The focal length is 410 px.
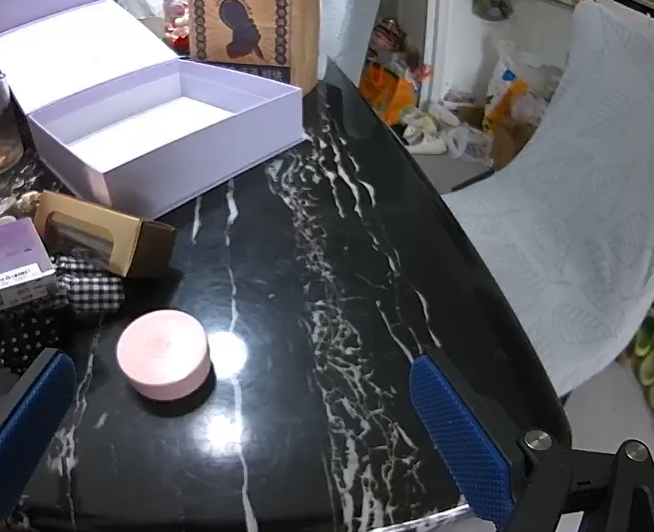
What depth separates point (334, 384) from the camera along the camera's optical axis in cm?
21.5

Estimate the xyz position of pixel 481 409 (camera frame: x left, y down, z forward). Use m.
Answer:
(-0.037, 0.034, 0.087)

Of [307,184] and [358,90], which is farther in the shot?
[358,90]

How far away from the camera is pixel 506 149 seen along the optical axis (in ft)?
5.67

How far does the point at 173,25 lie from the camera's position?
66.2cm

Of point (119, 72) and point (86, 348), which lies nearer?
point (86, 348)

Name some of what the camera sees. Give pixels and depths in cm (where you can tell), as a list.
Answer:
- small purple carton [9,266]: 17.7 cm
- pink round tin [161,362]: 19.0 cm
- brown paper bag [247,4]: 41.2 cm
- tan window box [113,243]

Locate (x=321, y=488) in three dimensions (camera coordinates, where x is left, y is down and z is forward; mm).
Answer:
(-2, 105, 173)

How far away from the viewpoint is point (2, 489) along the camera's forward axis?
0.175 ft

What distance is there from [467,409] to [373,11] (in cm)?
80.0

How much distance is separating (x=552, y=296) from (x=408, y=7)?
218.5 cm

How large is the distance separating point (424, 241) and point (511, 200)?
1.890ft

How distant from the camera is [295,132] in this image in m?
0.40

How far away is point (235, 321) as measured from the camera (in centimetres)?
24.1

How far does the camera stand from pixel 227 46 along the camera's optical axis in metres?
0.45

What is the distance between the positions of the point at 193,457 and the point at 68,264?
0.15m

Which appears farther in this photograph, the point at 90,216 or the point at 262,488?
the point at 90,216

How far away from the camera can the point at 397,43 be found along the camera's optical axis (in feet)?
7.36
